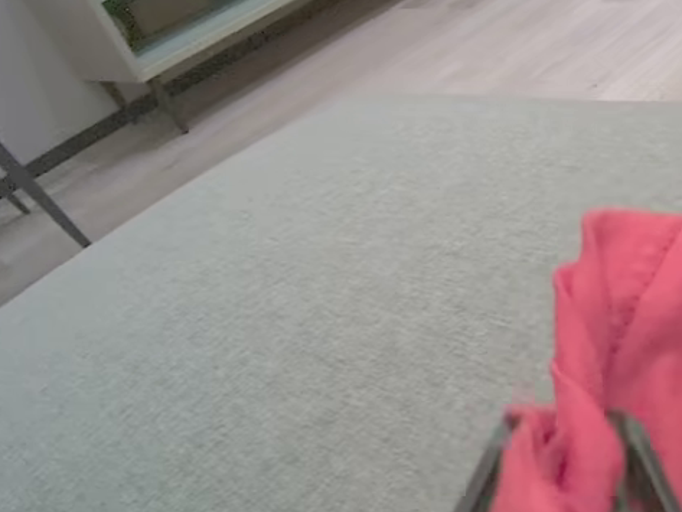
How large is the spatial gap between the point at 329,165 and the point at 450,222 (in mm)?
139

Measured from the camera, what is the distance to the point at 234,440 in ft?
0.774

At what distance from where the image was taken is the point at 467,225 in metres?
0.288

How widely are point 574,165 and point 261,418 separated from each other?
0.166 m

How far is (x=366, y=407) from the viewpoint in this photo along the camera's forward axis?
0.714 ft

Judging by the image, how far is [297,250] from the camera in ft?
1.100

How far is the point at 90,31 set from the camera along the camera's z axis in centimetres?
201.7

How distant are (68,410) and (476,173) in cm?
19.1

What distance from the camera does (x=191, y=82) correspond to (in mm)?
2353

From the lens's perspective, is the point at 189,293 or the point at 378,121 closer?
the point at 189,293

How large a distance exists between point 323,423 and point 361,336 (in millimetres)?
40

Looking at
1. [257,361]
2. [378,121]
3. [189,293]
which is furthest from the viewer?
[378,121]

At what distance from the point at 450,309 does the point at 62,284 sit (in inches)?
10.34

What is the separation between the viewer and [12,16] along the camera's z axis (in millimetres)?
2107

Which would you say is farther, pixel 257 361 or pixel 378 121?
pixel 378 121

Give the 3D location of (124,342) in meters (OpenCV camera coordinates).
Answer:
(-0.087, 0.038, 0.332)

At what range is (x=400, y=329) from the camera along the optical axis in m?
0.244

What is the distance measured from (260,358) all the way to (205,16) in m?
2.013

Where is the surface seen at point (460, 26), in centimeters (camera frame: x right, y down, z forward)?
(29.6, -56.2, 184.8)

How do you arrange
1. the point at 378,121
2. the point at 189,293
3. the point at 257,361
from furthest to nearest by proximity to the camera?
the point at 378,121 > the point at 189,293 > the point at 257,361

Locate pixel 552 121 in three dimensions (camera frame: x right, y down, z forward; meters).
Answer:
(0.104, -0.069, 0.359)

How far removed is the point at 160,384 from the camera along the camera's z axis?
0.288 metres
